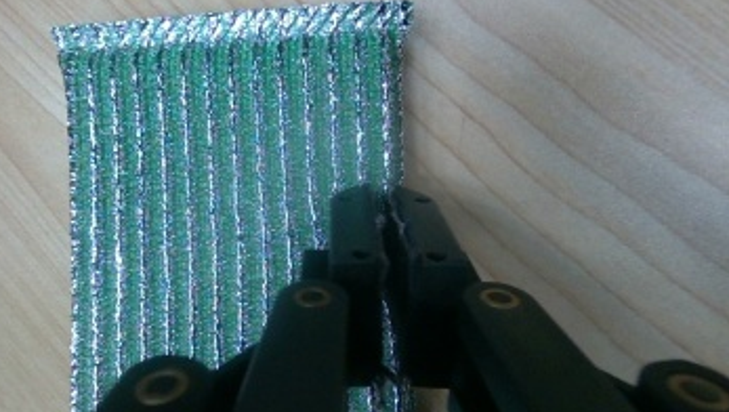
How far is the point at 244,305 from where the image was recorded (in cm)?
11.1

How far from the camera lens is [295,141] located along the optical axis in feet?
0.346

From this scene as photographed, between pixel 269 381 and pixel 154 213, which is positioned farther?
pixel 154 213

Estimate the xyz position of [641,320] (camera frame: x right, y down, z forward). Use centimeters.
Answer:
(6.6, 2.7, 11.2)

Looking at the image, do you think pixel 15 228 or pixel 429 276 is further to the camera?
pixel 15 228

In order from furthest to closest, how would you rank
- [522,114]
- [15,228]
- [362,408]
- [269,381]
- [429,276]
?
[15,228] → [522,114] → [362,408] → [429,276] → [269,381]

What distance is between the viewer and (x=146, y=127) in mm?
113

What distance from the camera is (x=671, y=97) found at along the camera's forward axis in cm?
11.2

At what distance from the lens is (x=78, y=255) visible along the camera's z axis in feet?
0.391

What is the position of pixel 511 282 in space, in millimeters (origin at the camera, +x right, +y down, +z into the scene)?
(36, 19, 117)

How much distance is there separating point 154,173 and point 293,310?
66 millimetres

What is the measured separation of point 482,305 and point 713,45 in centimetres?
9.0

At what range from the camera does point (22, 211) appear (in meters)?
0.138

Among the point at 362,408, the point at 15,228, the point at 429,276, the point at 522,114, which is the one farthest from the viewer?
the point at 15,228

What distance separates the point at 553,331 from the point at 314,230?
57 mm

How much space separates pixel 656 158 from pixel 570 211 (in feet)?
0.074

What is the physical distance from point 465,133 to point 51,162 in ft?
0.413

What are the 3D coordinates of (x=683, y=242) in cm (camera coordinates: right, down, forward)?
(7.4, 0.9, 11.1)

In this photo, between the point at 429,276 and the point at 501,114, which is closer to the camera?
the point at 429,276

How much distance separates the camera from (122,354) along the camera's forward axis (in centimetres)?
11.7

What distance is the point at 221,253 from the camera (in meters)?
0.111

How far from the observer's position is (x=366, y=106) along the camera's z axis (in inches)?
3.96

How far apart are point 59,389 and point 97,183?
0.233 ft
